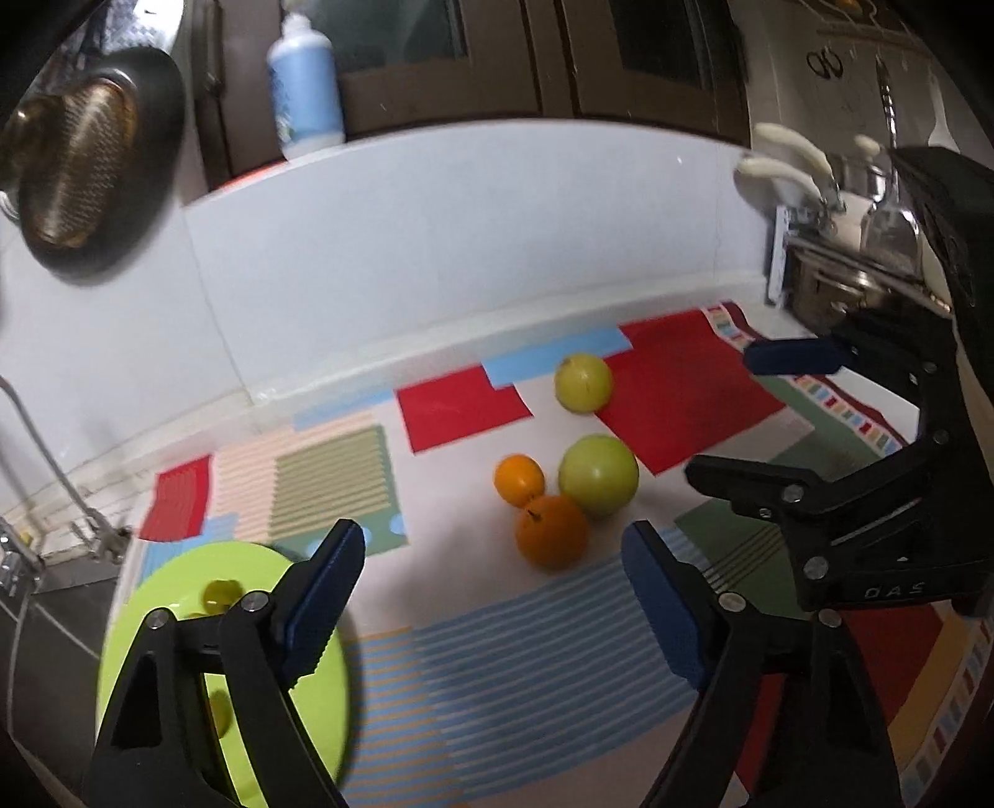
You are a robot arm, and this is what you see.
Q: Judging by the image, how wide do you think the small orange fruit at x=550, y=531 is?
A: about 39 millimeters
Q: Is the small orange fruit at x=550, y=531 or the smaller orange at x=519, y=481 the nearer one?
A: the small orange fruit
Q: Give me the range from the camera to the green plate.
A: about 202 millimeters
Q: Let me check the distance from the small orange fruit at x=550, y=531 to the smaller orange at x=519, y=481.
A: about 50 millimeters
